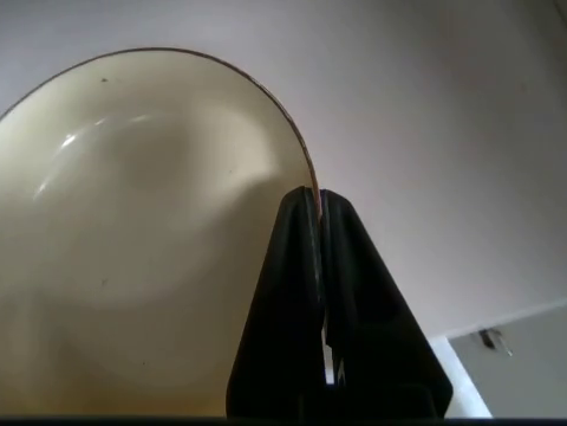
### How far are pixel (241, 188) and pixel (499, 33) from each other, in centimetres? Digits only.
14.1

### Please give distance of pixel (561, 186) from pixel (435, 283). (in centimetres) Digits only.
6.7

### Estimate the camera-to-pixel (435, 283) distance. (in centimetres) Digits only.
15.5

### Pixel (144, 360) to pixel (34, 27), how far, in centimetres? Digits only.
18.5

